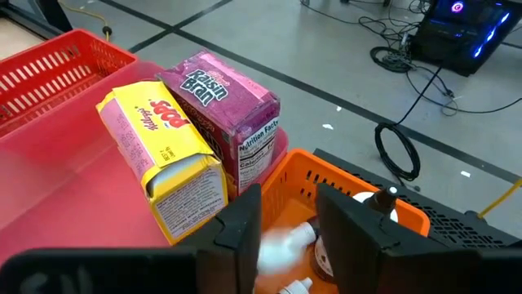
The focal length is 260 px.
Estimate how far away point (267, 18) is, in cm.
223.4
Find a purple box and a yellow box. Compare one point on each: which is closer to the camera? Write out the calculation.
Purple box: pixel (232, 110), depth ≈ 14.6 cm
Yellow box: pixel (167, 155), depth ≈ 11.8 cm
Comparison: 11.8 < 14.6
Closer to the camera: yellow box
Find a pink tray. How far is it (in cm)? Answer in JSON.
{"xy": [56, 180], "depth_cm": 25.0}
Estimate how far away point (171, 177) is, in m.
0.118
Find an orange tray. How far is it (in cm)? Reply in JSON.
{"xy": [305, 174], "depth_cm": 22.4}
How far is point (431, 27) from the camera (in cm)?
182.9
